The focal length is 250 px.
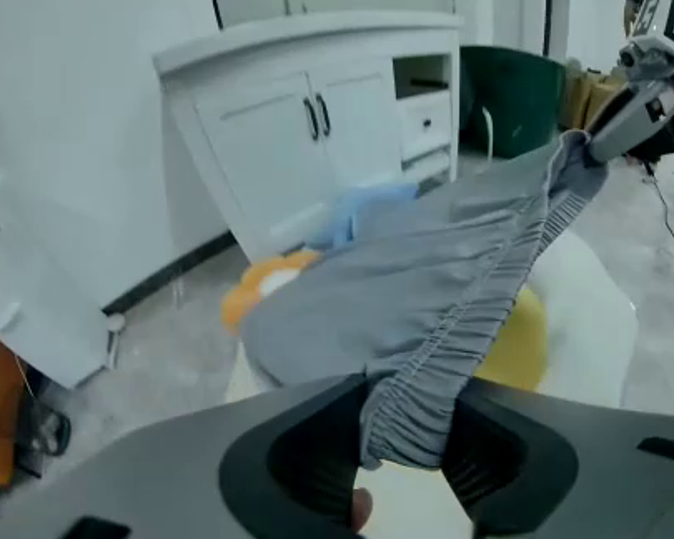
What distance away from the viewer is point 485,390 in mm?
76

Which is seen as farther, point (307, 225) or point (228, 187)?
point (307, 225)

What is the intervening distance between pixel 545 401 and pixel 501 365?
377 mm

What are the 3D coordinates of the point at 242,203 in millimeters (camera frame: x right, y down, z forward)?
(-267, -177, 693)

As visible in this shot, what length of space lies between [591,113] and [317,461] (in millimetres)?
2629

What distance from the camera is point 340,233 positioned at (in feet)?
2.055

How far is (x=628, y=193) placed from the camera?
770 mm

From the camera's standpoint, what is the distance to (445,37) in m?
0.624

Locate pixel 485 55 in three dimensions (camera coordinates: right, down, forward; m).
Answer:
(0.645, -1.031, 0.811)

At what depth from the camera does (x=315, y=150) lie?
700mm

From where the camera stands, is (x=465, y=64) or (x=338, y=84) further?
(x=465, y=64)

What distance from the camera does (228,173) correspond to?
2.064 feet

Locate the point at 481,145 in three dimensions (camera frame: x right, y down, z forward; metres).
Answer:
(0.921, -0.826, 1.344)

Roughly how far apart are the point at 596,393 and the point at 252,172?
0.903m

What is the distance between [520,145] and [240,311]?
5.565ft

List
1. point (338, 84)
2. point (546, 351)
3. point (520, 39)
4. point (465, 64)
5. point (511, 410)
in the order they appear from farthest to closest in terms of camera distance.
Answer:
point (520, 39) > point (465, 64) > point (338, 84) > point (546, 351) > point (511, 410)

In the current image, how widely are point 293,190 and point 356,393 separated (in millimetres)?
723

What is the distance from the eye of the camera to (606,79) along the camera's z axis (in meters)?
1.023

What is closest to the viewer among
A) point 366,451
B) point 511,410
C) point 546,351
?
point 511,410

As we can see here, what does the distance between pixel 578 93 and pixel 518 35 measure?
842 mm

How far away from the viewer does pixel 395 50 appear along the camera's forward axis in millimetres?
601

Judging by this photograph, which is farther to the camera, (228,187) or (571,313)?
(228,187)

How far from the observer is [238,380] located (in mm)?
480
